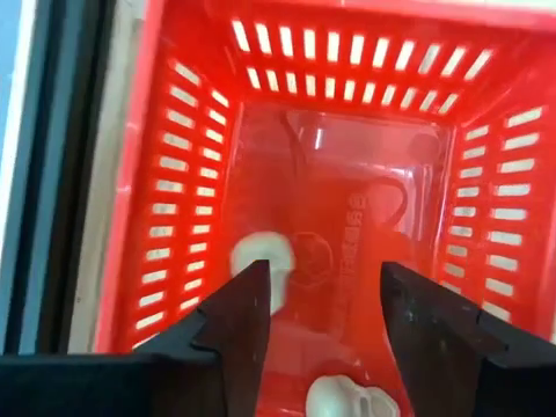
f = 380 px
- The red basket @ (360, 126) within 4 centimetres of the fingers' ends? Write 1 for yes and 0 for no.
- 0
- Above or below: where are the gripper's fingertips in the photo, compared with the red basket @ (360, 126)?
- below
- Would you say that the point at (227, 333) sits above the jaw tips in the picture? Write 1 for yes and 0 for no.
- 0
